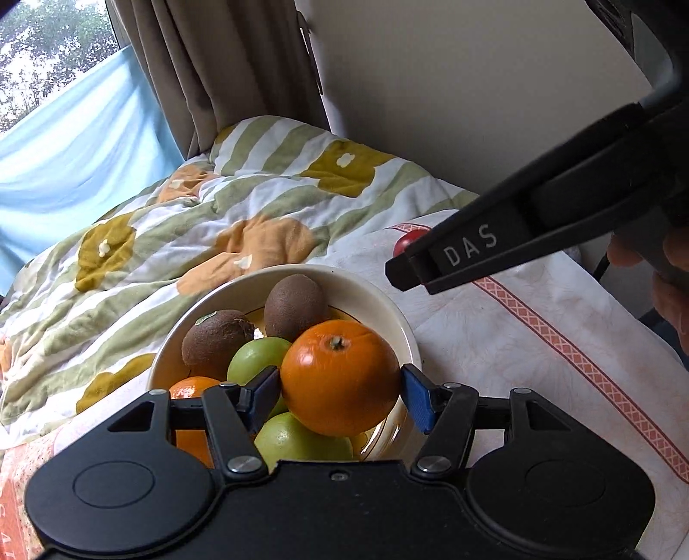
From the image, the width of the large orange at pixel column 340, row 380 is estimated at 2 inches.
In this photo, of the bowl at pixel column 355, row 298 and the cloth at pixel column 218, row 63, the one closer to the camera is the bowl.
